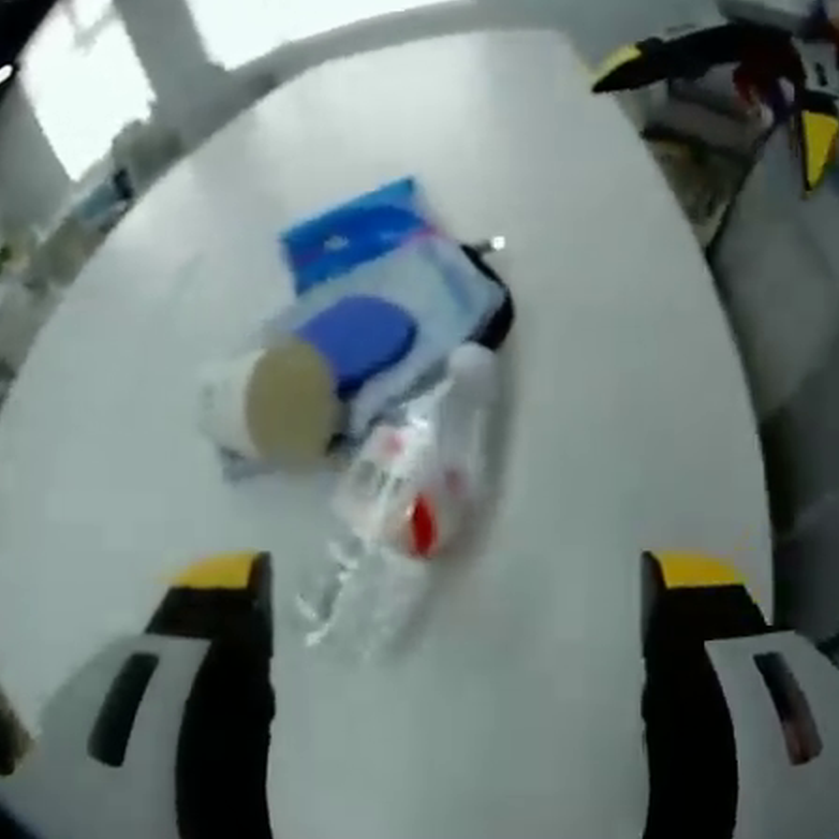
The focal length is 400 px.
Measuring horizontal pixel position from the image's left edge, is the paper cup at [270, 401] nearer to that edge than the bottle at [411, 485]?
yes
To get the paper cup at [270, 401] out of the picture by the longest sideways route, do I slide it right or left?
right
